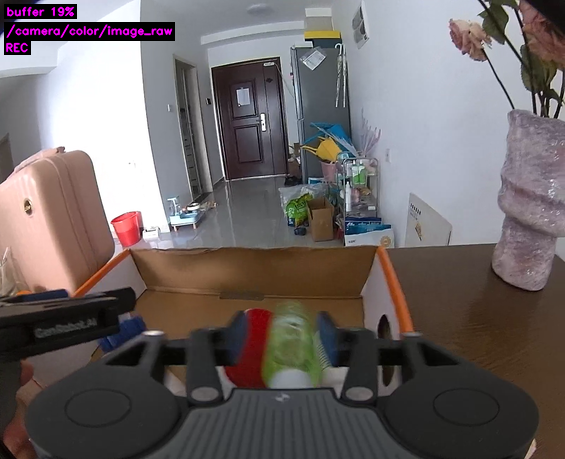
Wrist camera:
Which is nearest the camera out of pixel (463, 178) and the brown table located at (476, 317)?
brown table located at (476, 317)
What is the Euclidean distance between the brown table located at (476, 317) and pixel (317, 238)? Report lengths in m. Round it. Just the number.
1.9
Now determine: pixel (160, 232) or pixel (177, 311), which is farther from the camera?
pixel (160, 232)
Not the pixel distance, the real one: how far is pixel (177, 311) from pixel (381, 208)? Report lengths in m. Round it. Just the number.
1.7
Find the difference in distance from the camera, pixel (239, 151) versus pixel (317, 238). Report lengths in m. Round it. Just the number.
2.1
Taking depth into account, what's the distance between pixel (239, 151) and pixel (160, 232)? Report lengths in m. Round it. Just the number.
2.3
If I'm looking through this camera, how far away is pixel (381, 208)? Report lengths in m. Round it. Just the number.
1.7
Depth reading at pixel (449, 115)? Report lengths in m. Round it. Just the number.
0.7
